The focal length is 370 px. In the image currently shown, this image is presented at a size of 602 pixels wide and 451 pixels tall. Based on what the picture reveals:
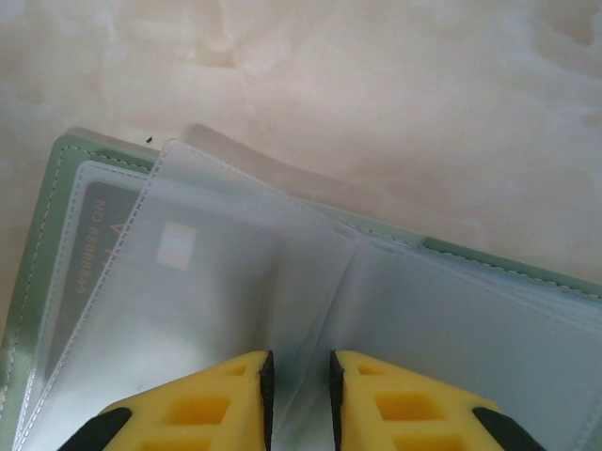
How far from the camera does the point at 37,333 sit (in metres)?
0.104

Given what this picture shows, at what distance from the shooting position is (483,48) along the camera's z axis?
8.9 centimetres

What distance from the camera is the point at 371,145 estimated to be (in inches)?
3.68

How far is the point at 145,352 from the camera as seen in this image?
96 millimetres

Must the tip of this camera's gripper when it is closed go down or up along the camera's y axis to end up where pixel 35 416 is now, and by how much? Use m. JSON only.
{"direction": "down", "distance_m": 0.018}

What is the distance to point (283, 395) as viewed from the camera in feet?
0.310

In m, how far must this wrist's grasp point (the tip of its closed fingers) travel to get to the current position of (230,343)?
0.020

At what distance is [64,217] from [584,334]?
0.135m

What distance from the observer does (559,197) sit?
8.9 centimetres

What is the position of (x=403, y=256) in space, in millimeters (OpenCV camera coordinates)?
(25, 6, 90)

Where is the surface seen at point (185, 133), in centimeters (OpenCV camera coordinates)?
(-3.1, -2.6, 9.9)

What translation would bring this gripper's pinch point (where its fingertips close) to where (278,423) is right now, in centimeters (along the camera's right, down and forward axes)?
(-0.6, 1.5, 0.2)

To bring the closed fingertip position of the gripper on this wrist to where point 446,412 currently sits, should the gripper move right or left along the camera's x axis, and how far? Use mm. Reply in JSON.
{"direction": "right", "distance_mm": 24}

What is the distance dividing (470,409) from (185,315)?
0.221 feet

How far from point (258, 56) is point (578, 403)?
114 mm

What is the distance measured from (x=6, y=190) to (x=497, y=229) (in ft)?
0.445

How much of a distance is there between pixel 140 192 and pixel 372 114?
0.208ft

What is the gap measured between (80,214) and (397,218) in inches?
3.36

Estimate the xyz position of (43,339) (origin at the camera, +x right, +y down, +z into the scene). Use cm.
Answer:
(-7.2, 3.1, 10.3)

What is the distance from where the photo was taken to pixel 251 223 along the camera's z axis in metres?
0.093

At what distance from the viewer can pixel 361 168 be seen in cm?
9.4

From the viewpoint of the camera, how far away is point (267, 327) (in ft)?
0.308
